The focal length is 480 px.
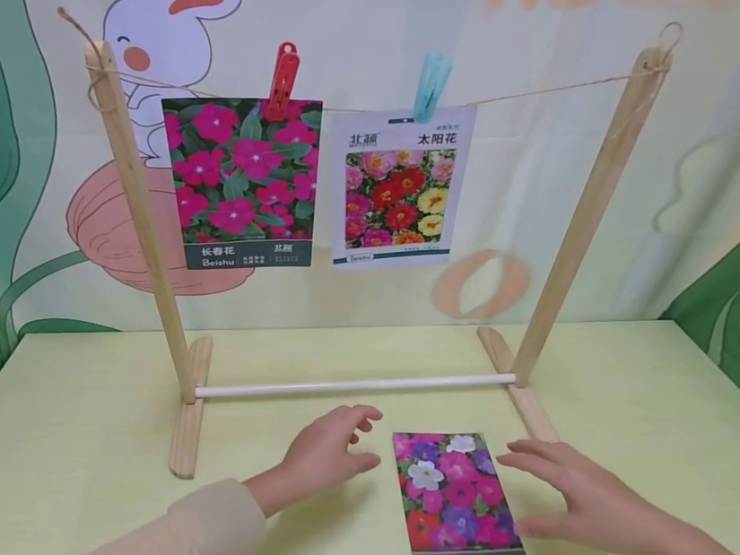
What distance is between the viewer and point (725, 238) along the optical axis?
684 mm

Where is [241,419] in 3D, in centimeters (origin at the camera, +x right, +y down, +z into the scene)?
(-15.8, 19.3, 58.6)

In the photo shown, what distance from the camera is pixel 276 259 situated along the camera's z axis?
0.43 metres

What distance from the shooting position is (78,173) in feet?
1.64

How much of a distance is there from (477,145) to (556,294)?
21.1cm

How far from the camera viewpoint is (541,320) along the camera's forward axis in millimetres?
579

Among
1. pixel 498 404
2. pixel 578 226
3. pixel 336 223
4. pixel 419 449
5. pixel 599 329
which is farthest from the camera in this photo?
pixel 599 329

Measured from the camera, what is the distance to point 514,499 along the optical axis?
530 mm

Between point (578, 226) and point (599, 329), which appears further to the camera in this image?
point (599, 329)

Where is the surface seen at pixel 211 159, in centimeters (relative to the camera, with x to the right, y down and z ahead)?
(-12.1, -10.0, 35.5)

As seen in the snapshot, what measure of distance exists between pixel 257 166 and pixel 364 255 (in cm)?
13.9

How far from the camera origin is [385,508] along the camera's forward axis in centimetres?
51.6

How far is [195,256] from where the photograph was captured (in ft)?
1.35

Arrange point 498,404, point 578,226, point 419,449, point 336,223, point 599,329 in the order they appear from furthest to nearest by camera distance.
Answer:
point 599,329 → point 498,404 → point 419,449 → point 578,226 → point 336,223

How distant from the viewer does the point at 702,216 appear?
0.68m

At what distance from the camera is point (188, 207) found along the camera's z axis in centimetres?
37.5

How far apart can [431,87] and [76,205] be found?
0.43 meters

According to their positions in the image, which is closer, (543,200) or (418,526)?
(418,526)

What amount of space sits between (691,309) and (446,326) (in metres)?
0.37

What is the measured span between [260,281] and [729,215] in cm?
63.6

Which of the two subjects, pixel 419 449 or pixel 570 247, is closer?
pixel 570 247

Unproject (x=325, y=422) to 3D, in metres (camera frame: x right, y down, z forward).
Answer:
(-0.044, 0.157, 0.472)

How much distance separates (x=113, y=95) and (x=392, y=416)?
48.6cm
